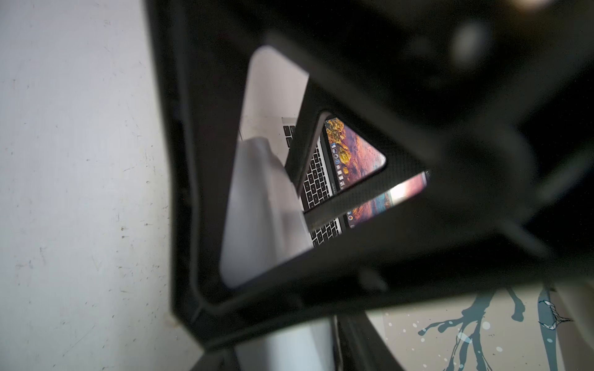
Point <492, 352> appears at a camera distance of 52.8 centimeters.
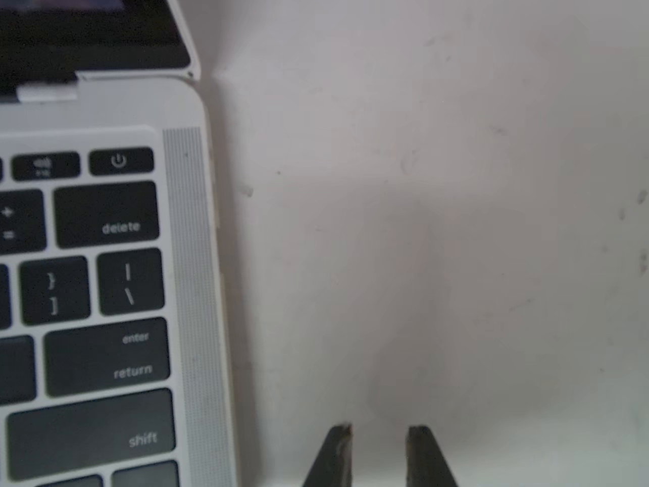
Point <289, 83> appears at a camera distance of 12.1 centimeters.
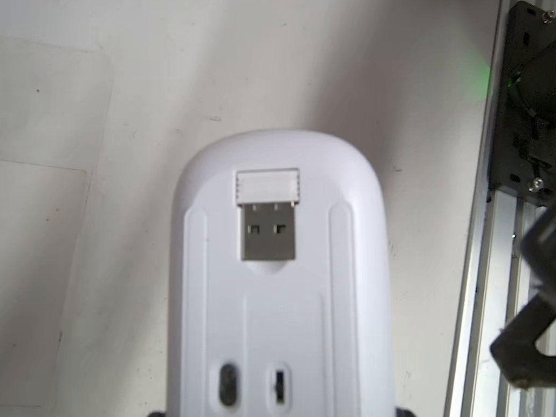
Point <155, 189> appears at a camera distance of 25.9 centimeters.
